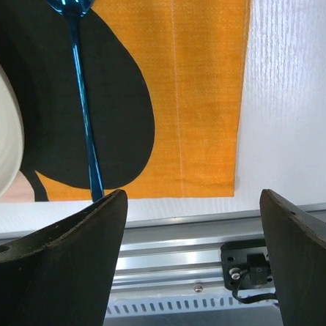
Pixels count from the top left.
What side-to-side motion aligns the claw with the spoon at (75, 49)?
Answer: Left by 0.080 m
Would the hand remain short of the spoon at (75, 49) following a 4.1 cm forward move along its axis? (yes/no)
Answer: Yes
